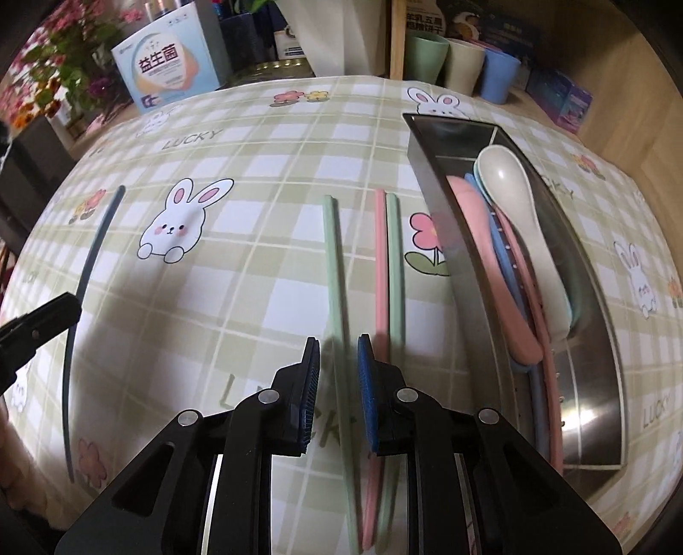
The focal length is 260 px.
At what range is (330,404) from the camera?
0.123 metres

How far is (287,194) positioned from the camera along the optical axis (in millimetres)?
191

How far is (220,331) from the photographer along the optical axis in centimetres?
14.4

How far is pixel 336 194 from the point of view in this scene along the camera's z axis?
0.188 meters

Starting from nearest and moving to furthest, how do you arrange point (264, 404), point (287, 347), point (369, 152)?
point (264, 404) < point (287, 347) < point (369, 152)

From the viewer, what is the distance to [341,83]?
29.6 cm

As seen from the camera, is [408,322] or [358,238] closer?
[408,322]

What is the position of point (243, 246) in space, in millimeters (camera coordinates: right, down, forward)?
(-64, -26, 171)

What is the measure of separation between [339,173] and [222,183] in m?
0.103

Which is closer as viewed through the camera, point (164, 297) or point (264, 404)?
point (264, 404)

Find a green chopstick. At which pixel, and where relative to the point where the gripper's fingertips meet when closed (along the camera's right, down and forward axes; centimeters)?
[331,256], offset (-0.4, -5.3, 3.2)

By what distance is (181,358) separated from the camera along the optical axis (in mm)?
136

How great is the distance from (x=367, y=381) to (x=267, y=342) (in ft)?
0.230

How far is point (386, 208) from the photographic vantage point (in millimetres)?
178

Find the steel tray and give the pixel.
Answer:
[598, 342]

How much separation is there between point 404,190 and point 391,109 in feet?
0.491

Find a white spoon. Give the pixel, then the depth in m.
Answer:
[512, 200], 0.151 m

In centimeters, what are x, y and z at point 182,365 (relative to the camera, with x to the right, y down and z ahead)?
(-9.3, 5.0, 13.4)

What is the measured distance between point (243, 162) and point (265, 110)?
11.6 cm

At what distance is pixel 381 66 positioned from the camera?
1.059ft
